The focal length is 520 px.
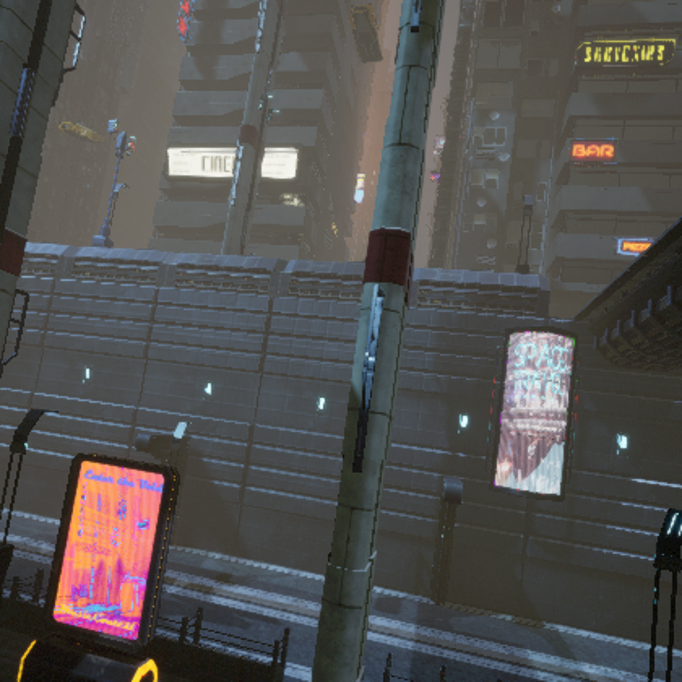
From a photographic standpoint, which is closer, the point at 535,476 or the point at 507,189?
the point at 535,476

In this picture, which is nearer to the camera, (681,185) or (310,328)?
(310,328)

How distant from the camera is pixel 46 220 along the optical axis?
168 feet

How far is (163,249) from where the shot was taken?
39165 millimetres

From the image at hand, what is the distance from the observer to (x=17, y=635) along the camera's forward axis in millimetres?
12164

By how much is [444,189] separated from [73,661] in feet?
113

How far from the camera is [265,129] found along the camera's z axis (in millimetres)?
31250

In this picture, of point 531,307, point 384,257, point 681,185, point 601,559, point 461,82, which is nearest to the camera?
point 384,257

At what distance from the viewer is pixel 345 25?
43.7 meters

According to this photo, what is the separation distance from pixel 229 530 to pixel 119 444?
22.8 ft

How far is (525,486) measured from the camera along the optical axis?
21.0m

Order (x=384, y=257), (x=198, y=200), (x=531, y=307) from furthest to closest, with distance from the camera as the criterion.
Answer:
1. (x=198, y=200)
2. (x=531, y=307)
3. (x=384, y=257)

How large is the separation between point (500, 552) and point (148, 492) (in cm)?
1582

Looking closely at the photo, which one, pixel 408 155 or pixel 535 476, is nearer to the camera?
pixel 408 155

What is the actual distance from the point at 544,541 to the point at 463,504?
330 centimetres

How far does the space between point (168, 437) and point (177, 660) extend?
1125cm

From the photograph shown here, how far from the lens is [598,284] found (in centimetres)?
3125

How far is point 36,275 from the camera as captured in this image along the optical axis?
27743 mm

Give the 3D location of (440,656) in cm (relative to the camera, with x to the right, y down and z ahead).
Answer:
(293, 936, 1497)

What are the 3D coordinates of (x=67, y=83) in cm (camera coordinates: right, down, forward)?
(-2656, -2474, 5061)

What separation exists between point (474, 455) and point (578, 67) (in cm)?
2617

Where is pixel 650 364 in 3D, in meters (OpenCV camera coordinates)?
(11.26, 0.93, 19.55)

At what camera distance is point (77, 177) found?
52.9m
